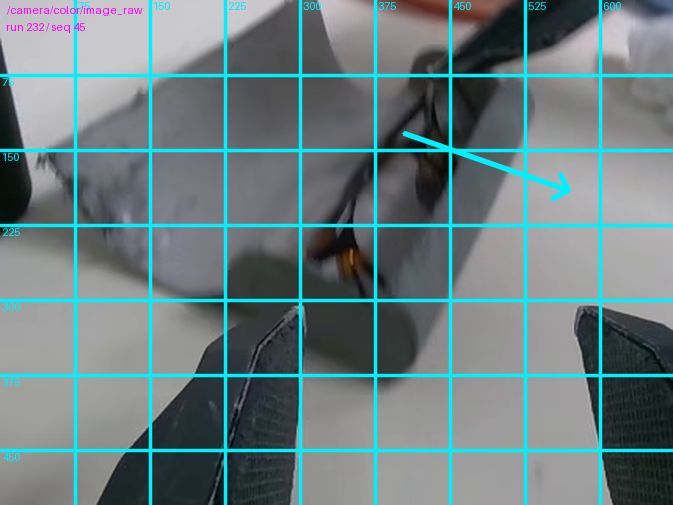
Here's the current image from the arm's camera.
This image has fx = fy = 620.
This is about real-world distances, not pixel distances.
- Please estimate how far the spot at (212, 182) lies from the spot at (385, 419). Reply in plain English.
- Approximately 108 mm.
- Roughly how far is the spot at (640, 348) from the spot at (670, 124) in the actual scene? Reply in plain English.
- Roughly 278 mm.
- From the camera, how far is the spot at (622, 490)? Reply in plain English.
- The spot at (622, 490) sits about 83 mm away.
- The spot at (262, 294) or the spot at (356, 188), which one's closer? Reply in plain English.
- That's the spot at (262, 294).
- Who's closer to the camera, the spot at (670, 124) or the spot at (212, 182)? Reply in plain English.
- The spot at (212, 182) is closer.
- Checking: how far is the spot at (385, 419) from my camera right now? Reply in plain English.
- The depth is 165 mm.
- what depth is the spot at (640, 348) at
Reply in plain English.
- Its depth is about 77 mm.
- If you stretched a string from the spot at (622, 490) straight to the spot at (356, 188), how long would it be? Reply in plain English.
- About 157 mm, straight-line.
